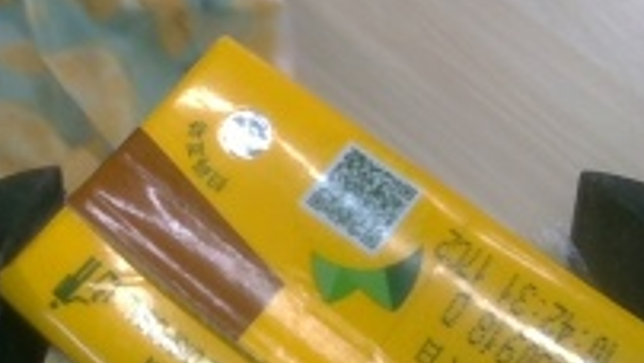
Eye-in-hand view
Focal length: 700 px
Quick one: depth of point (298,297)? (in inches) Reply in plain English.
2.8 in, roughly.
How far is the packet seen at (278,304) from me, looking through this camera? (in inches) Reply in plain English.
Looks like 2.8 in.
What's the depth of point (588,100) in this frame? (in inches) Reply in plain English.
About 13.5 in.
In this image, which is closer: point (365,326) or point (109,116)? Reply in plain English.
Point (365,326).
